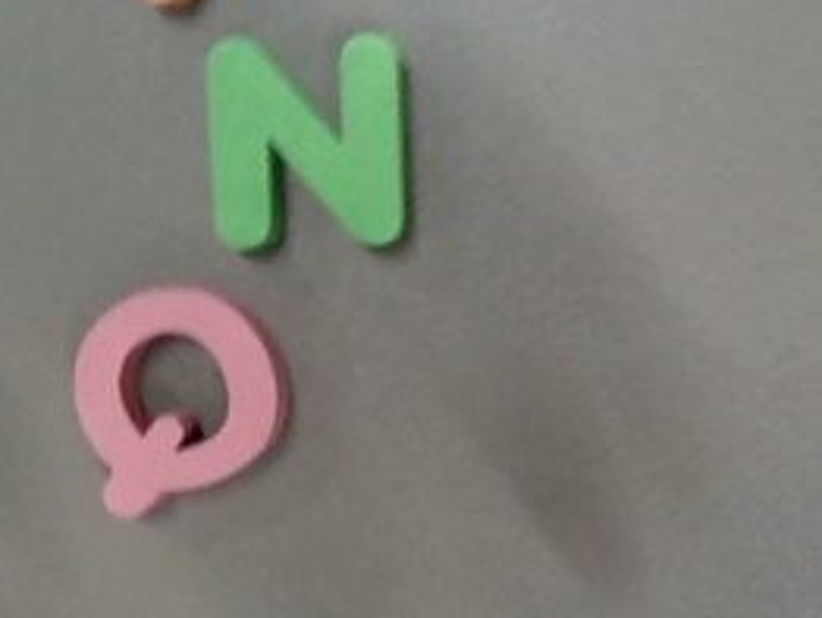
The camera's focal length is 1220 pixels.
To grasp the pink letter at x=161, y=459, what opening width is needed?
About 34 millimeters across.
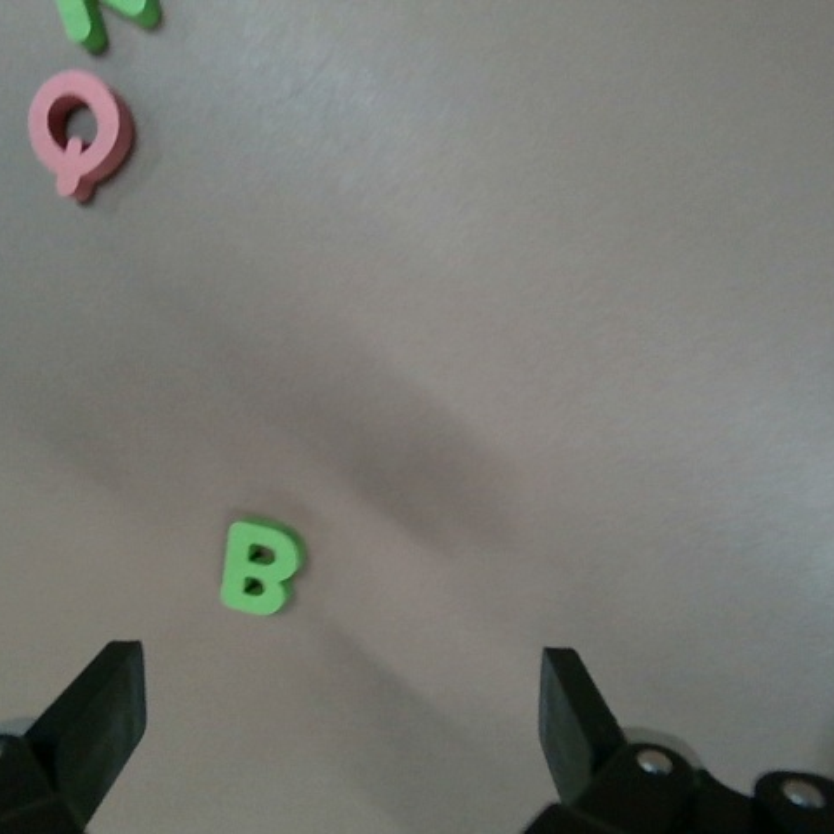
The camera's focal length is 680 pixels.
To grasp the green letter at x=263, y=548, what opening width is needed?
About 25 millimeters across.
